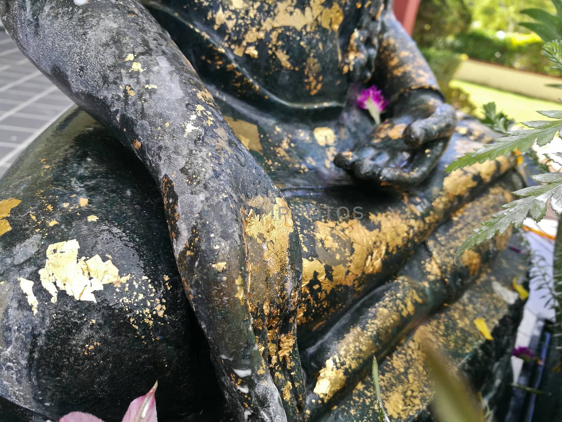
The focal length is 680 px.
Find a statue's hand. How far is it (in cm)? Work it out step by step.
Location: (403, 142)
Endpoints: (358, 178), (451, 106)
Size in pixels = √((451 − 358)² + (178 − 106)²) = 118 px
Actual size ≈ 8.5 cm
Distance from the camera = focal length × actual size ÷ size in pixels = 680 × 8.5 ÷ 118 = 49.0 cm
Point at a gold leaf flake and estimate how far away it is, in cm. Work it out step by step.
Location: (76, 272)
Endpoints: (41, 268), (125, 281)
Size in pixels = √((125 − 41)² + (281 − 268)²) = 85 px
Actual size ≈ 4.5 cm
Distance from the camera = focal length × actual size ÷ size in pixels = 680 × 4.5 ÷ 85 = 36.0 cm
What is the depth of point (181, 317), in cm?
37.9
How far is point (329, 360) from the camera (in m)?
0.443
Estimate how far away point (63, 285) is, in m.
0.359
